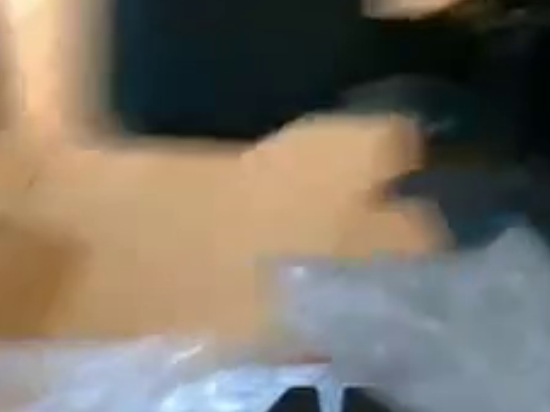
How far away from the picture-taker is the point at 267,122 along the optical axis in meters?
0.109

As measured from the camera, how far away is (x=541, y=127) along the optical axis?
126 mm

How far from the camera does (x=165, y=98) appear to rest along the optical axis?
0.106 metres

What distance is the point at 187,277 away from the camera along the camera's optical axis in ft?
0.987

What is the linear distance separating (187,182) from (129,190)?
24mm

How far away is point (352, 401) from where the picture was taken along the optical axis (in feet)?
0.320

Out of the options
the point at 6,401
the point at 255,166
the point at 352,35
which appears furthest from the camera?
the point at 255,166

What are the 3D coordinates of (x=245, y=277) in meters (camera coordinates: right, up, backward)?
(-0.011, -0.028, -0.302)

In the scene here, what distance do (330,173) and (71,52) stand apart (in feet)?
0.459

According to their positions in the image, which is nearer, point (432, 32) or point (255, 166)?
point (432, 32)

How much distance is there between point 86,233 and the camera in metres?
0.311

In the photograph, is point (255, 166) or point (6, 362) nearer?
point (6, 362)

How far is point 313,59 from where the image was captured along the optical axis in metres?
0.111

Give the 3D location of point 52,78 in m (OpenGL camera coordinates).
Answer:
(-0.103, 0.058, -0.368)

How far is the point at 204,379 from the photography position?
27.1cm

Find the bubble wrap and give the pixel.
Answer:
(291, 364)

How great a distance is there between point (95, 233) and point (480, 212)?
20.7 centimetres
